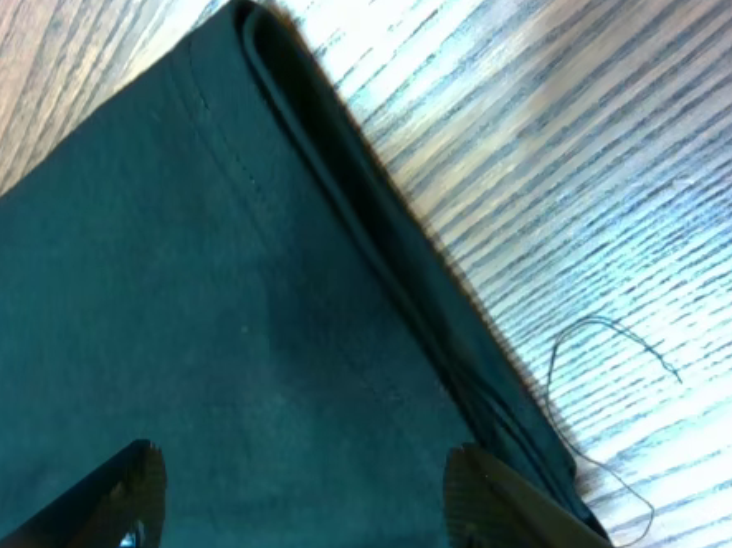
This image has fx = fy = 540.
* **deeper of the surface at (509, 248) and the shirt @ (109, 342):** shirt @ (109, 342)
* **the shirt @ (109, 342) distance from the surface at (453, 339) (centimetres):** 11.4
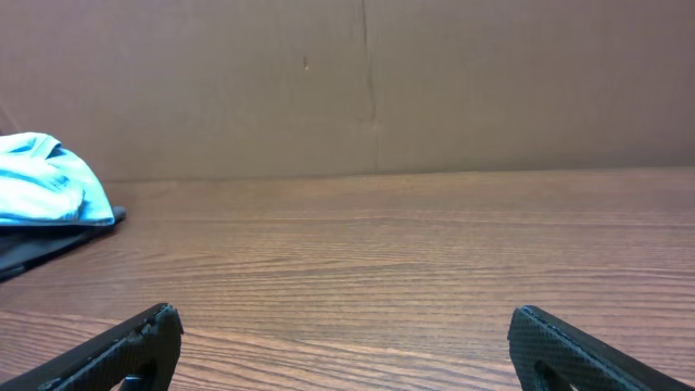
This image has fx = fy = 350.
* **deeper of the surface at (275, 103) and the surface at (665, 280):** surface at (275, 103)
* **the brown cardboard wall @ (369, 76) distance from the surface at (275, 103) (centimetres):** 17.3
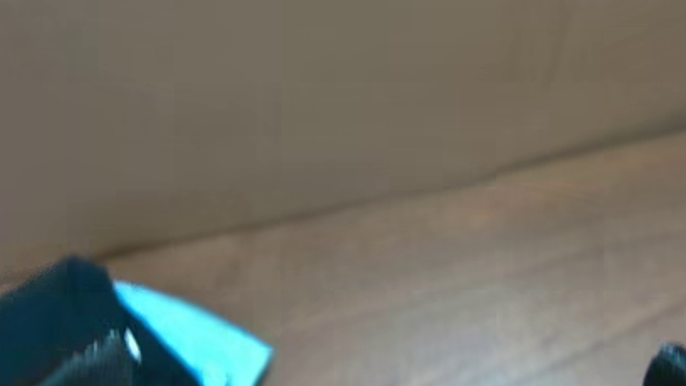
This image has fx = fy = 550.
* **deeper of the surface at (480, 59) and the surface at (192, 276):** surface at (192, 276)
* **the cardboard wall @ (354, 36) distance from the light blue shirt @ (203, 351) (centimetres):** 34.4
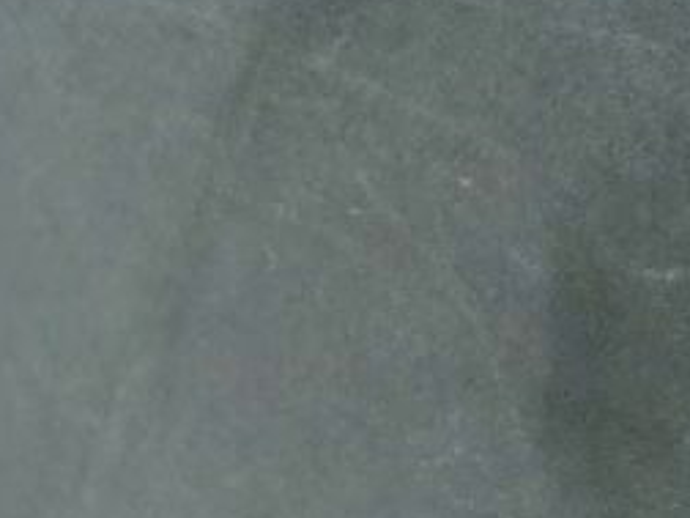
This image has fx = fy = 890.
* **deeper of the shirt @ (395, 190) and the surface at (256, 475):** surface at (256, 475)
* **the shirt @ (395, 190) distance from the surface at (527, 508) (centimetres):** 6.5
